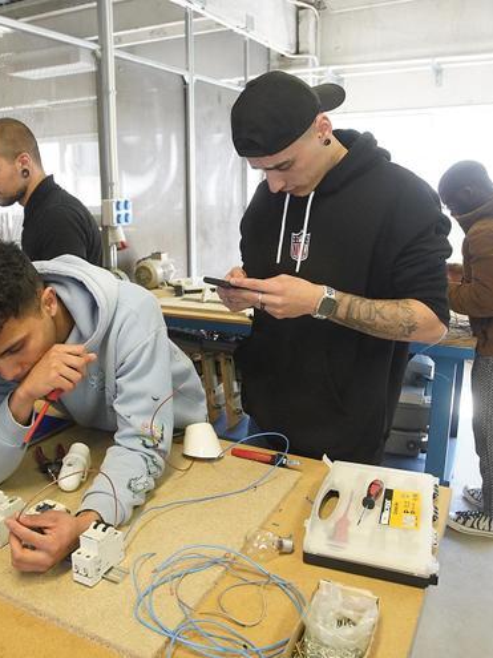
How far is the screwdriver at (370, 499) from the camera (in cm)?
105.2
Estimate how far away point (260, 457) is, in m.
1.290
